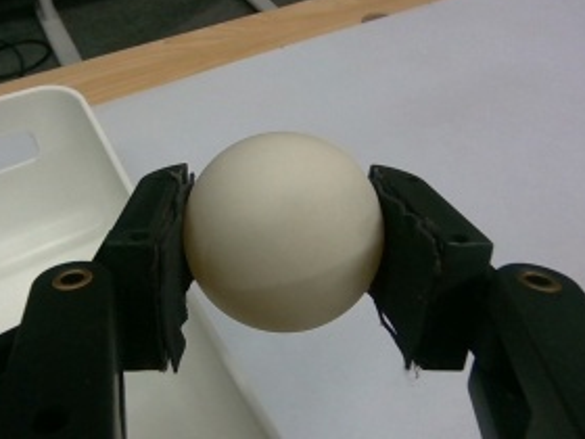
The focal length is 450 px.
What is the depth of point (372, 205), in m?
0.09
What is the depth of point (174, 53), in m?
0.46
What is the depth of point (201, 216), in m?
0.09
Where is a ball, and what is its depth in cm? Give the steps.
Location: (283, 220)
Endpoints: (184, 232), (383, 232)
Apparent span = 383 - 184 = 199 px
True span ≈ 4.0 cm
Distance = focal length × true span / apparent span = 450 × 4.0 / 199 = 9.0 cm
